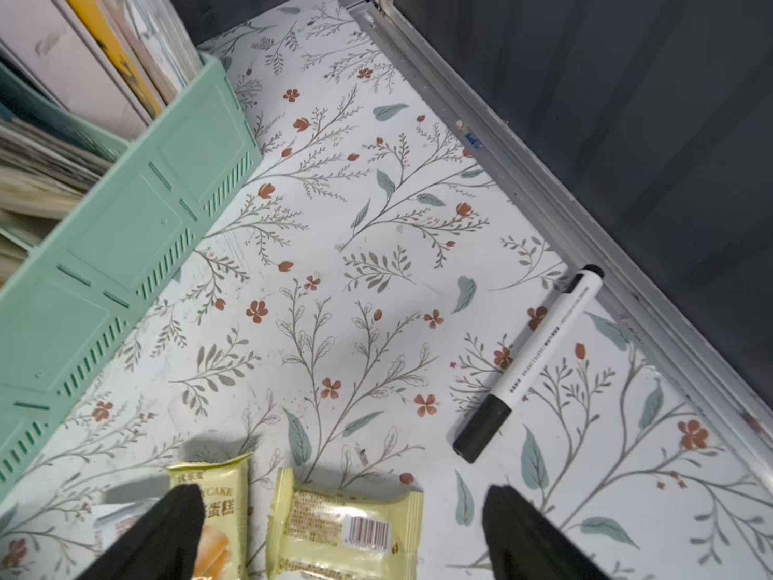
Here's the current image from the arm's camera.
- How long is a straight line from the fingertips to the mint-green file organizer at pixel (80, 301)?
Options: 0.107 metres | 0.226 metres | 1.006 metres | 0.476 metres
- 0.226 metres
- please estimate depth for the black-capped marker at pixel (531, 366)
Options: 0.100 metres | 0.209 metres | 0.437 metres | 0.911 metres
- 0.209 metres
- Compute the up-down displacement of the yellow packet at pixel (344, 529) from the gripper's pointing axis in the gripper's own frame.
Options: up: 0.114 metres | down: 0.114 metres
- down: 0.114 metres
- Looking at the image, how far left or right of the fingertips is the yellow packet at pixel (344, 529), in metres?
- left: 0.002 metres
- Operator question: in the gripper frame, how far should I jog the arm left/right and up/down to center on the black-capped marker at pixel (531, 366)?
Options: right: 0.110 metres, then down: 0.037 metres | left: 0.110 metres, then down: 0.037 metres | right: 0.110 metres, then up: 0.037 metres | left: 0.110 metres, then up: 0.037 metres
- right: 0.110 metres, then down: 0.037 metres
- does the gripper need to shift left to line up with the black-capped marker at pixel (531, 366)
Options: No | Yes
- No
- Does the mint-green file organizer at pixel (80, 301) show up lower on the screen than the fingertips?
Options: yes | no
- no
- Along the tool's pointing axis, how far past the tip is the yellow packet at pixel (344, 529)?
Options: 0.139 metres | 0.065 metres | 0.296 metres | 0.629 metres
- 0.065 metres
